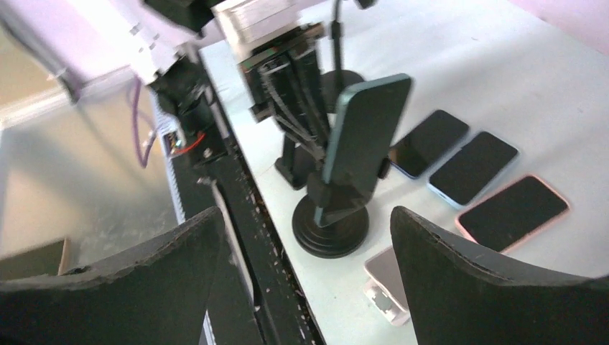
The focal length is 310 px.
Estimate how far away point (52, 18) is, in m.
0.640
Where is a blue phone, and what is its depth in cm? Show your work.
Position in the image: (459, 181)
Opposite edges: (458, 151), (489, 185)
Span in the image = sqrt((489 - 458)^2 + (185 - 151)^2) = 46 px
Real span ≈ 7.0 cm
Distance = focal length * real span / span in the image = 310 * 7.0 / 46 = 47.2 cm
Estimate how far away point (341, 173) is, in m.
0.254
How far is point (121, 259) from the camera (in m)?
0.084
